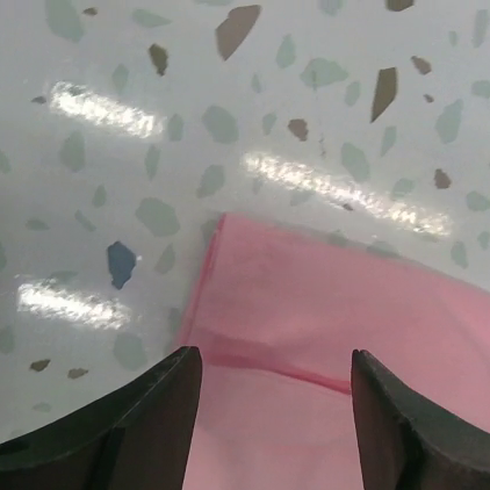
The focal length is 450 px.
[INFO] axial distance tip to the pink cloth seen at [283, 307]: 0.061 m
